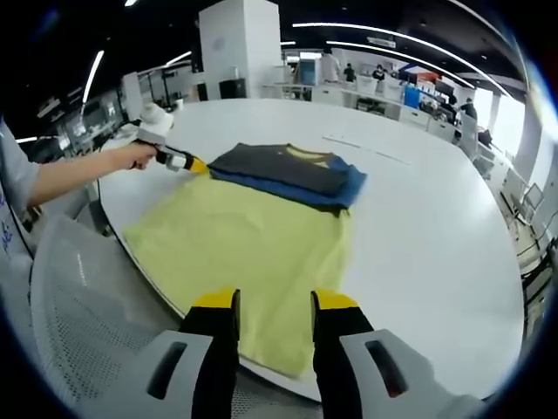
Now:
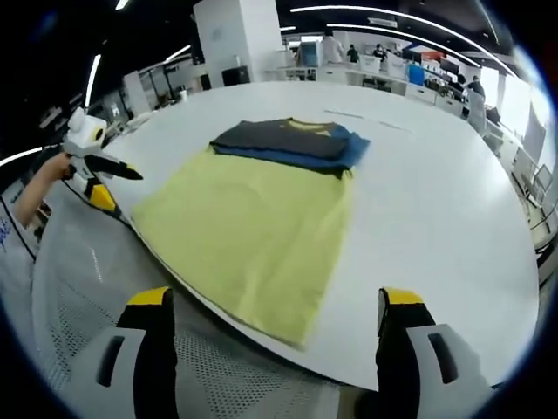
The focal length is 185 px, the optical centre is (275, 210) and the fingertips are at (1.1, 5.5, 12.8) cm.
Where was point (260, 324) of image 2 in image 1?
[261, 359]
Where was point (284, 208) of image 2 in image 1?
[283, 247]
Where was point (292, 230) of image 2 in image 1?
[291, 271]
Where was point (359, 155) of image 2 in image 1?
[357, 191]
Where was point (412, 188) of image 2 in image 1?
[406, 226]
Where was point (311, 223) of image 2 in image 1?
[310, 264]
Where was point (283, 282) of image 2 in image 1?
[284, 323]
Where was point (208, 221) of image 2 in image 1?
[207, 255]
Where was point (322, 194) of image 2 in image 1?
[320, 233]
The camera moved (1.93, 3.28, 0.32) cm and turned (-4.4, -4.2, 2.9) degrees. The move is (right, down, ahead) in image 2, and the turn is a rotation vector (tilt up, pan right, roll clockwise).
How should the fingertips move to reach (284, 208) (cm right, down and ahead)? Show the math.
Match in image 1: (283, 247)
Lens distortion: small
Without the rotation = (283, 247) rotated by (4.4, 4.2, -2.9) degrees = (298, 232)
Disparity in y = 232 - 208 = 24 px
Pixels from centre = 232 - 210 = 22 px
Depth = (focal length * move down - pixels from centre * move ahead) / disparity = (185 * 3.28 - 22 * 0.32) / 24 = (606.8 - 7.04) / 24 = 599.76 / 24 = 25.0 cm
Right of the camera = (x - centre x) * depth / focal length = (284 - 275) * 25.0 / 185 = 1.2 cm
Down from the camera = (y - centre y) * depth / focal length = (208 - 210) * 25.0 / 185 = -0.3 cm
From the fingertips = (right, down, depth) - fingertips = (1.2, -0.3, 25.0) - (1.1, 5.5, 12.8) = (0.1, -5.8, 12.2) cm
Between the fingers? no
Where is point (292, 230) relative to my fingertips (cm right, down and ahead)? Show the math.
Match in image 1: (291, 271)
Lens distortion: too large to triangulate
Depth ≈ 21.7 cm
Right of the camera = (x - centre x) * depth / focal length = (292 - 275) * 21.7 / 185 = 2.0 cm
Down from the camera = (y - centre y) * depth / focal length = (230 - 210) * 21.7 / 185 = 2.3 cm
From the fingertips = (right, down, depth) - fingertips = (2.0, 2.3, 21.7) - (1.1, 5.5, 12.8) = (0.9, -3.2, 8.9) cm
Between the fingers? no
